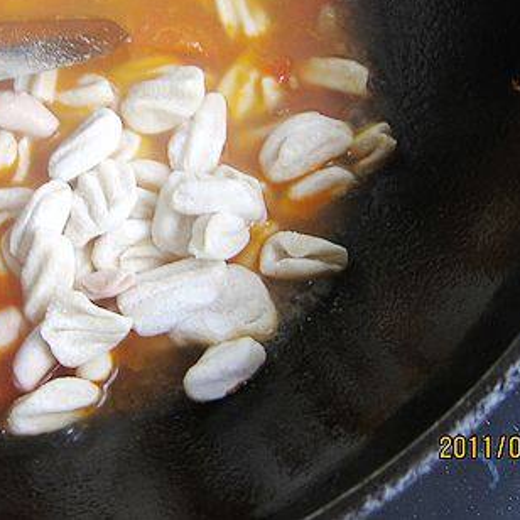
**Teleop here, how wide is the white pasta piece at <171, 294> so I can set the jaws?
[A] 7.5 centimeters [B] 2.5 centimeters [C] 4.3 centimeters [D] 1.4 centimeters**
D

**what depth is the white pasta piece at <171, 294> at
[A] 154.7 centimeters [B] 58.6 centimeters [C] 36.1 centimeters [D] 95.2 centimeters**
C

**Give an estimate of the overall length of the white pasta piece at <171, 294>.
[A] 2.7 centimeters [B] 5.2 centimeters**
A

